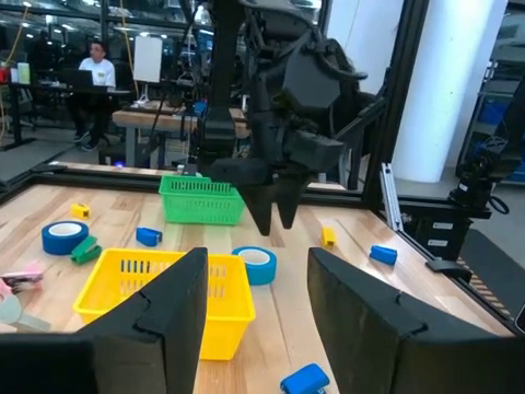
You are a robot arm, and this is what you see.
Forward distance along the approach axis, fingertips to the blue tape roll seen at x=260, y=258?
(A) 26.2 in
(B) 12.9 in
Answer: B
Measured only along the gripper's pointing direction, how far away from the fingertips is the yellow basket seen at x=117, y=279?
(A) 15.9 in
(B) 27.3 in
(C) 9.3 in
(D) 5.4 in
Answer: C
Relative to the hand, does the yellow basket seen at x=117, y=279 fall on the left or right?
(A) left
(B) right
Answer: A
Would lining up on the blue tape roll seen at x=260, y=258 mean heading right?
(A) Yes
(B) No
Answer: A
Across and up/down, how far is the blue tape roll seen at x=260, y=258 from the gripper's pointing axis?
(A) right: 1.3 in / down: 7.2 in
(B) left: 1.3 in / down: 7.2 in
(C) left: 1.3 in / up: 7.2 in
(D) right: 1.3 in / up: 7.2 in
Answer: A
